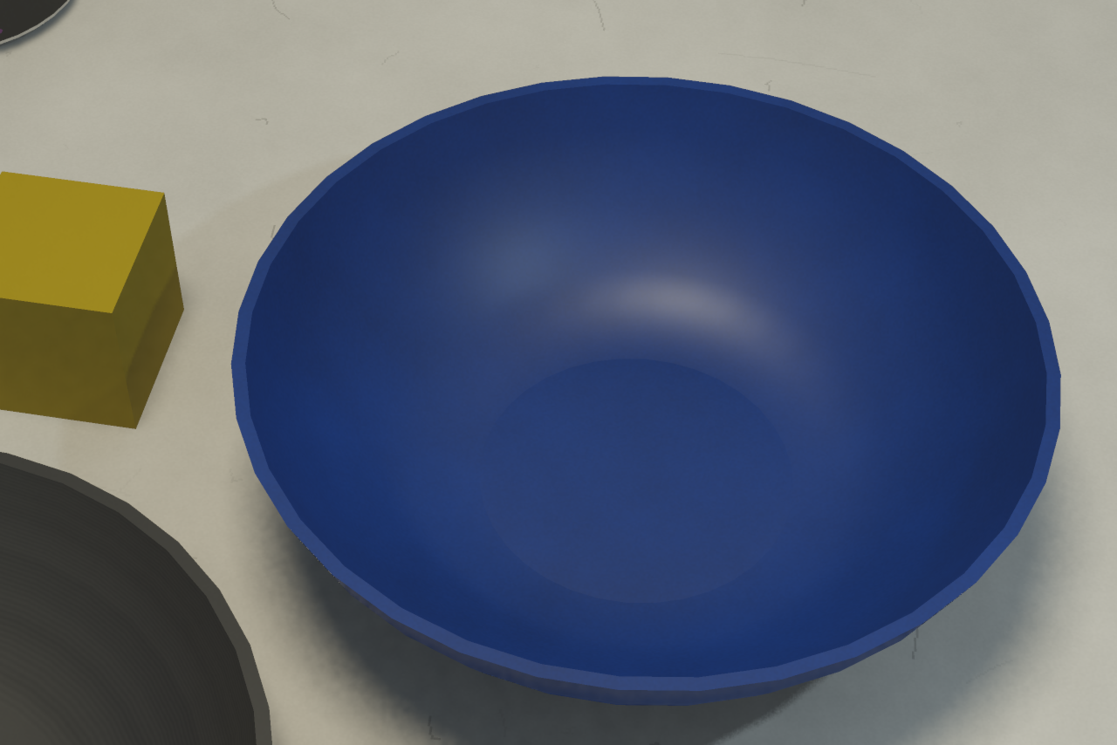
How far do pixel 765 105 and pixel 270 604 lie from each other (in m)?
0.17

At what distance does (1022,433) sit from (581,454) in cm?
10.2

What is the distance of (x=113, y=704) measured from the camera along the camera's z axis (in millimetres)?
420

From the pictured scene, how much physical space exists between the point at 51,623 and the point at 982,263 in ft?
0.72

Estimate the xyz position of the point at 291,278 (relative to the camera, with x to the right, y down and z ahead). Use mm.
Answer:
(-60, -21, 459)

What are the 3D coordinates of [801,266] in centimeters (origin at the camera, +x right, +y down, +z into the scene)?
(5.9, -2.6, 49.7)

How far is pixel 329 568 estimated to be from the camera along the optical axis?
397 mm

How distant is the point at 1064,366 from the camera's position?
503 mm

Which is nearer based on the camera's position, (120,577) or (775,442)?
(120,577)

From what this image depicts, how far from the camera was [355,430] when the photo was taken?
46.3 centimetres

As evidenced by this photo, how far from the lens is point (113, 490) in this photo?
0.47m

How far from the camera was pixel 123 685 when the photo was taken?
1.380 ft

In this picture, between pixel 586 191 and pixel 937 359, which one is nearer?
pixel 937 359

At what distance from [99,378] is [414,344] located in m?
0.07

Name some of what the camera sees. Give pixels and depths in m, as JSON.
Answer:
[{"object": "cube", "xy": [84, 297], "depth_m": 0.457}]

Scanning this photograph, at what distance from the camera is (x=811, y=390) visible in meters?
0.49

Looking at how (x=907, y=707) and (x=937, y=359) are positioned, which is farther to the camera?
(x=937, y=359)

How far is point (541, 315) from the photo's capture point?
0.50m
